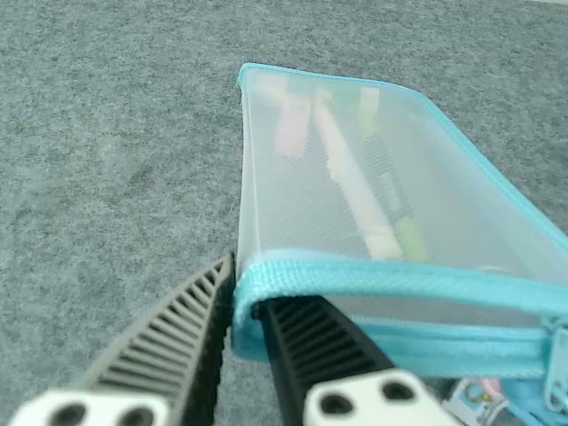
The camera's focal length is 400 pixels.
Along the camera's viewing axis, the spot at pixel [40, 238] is 7.4 inches out.
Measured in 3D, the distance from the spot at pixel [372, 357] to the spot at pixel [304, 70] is 8.4 inches.
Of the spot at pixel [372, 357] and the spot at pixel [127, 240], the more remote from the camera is the spot at pixel [127, 240].
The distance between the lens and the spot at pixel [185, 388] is 3.0 inches.
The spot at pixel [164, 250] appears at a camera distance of 7.5 inches.
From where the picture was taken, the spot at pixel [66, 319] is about 6.9 inches away.
